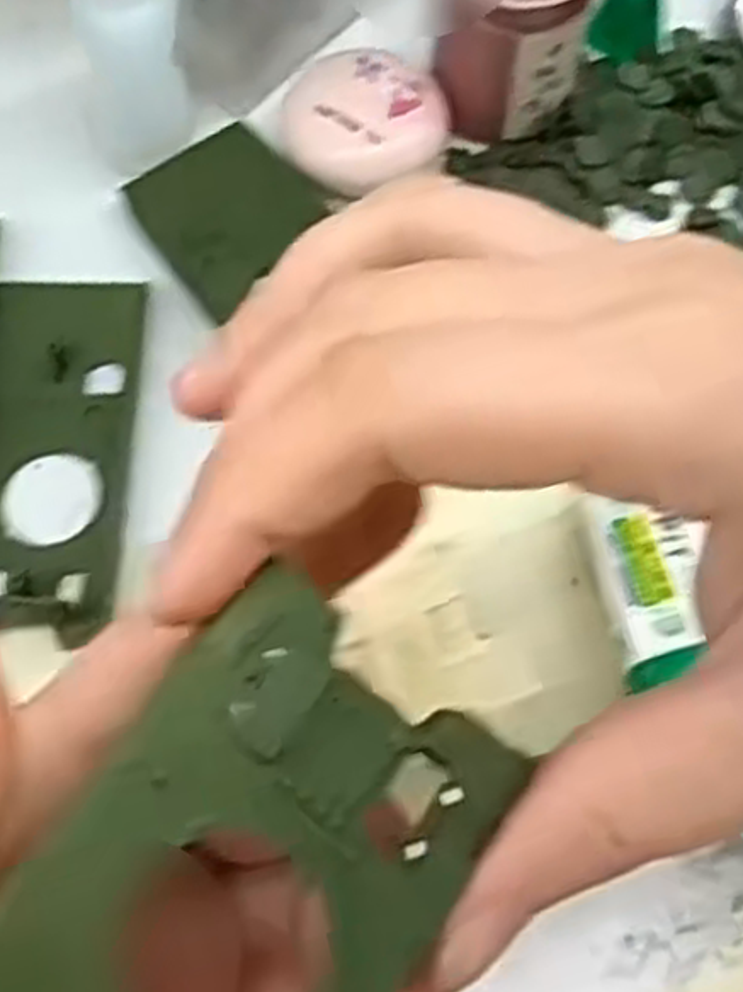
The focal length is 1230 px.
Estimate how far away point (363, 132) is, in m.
0.36
